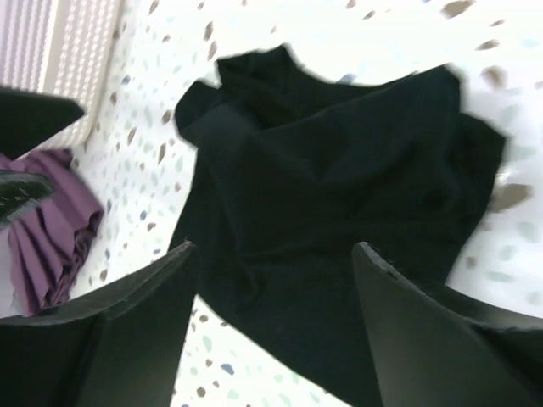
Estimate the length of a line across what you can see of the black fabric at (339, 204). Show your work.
Actual size ≈ 25.5 cm
Edges: (175, 117), (452, 264)
Apparent size = √((452 − 175)² + (264 − 117)²) = 314 px
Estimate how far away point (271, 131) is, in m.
0.208
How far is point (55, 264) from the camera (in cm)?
55.1
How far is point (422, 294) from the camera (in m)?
0.088
